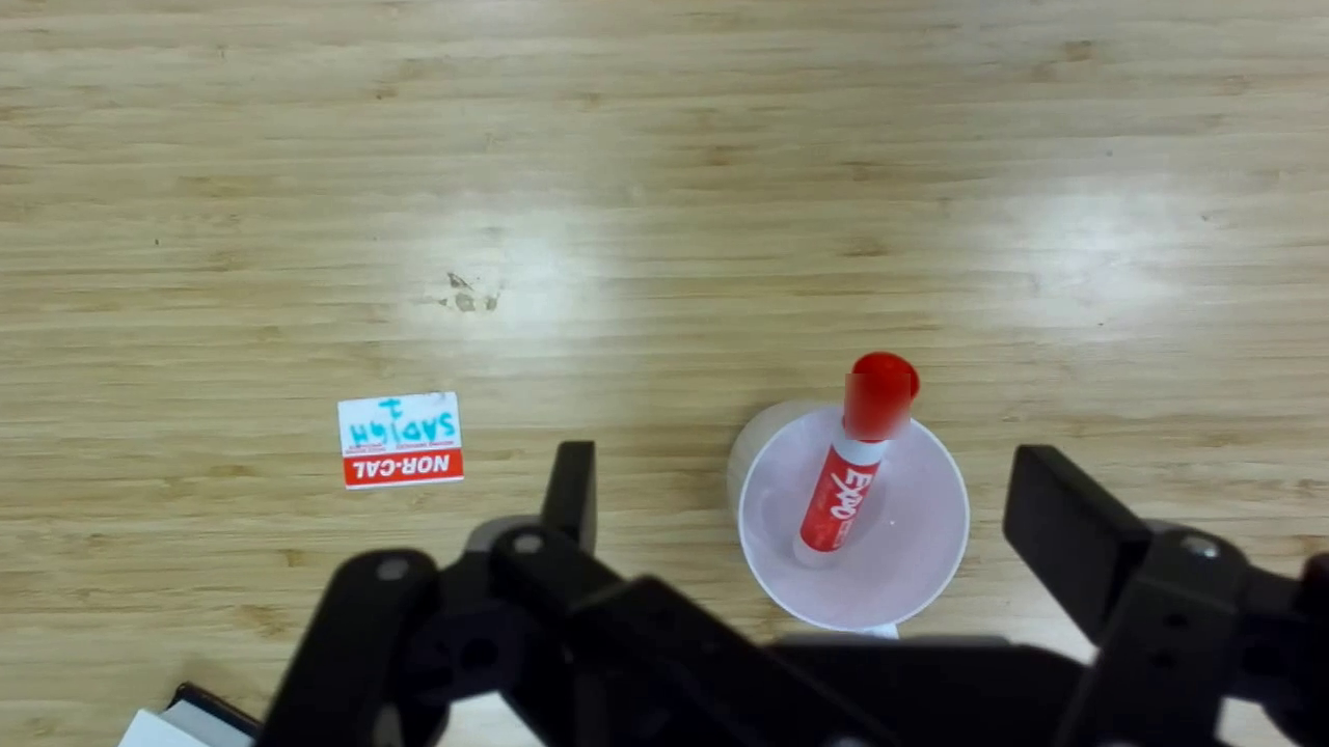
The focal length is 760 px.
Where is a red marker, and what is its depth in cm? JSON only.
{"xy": [840, 498], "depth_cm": 24.6}
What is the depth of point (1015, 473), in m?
0.158
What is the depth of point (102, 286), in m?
0.322
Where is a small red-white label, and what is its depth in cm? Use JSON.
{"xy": [403, 441], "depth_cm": 32.7}
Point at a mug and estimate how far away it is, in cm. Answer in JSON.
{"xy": [920, 541], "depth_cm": 25.8}
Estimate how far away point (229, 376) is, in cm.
32.5
